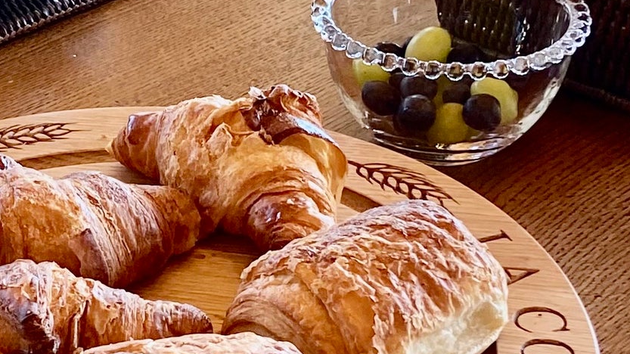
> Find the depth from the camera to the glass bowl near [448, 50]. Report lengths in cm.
101.5cm
